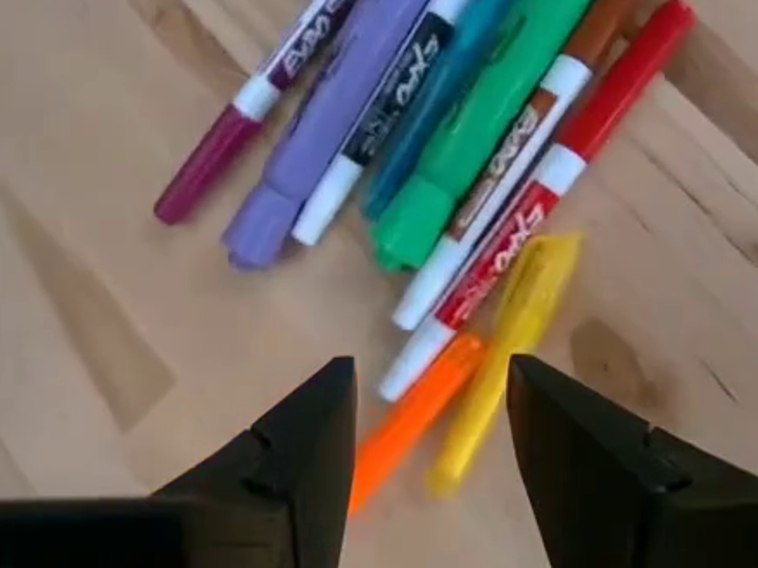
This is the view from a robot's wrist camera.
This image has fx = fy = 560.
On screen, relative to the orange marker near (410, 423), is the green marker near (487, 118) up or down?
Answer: up
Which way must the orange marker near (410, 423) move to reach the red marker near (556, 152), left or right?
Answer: right
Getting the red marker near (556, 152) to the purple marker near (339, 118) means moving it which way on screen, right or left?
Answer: left
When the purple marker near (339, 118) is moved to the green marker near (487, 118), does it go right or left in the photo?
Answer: right
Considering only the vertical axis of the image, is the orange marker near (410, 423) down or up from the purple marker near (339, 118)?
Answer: down
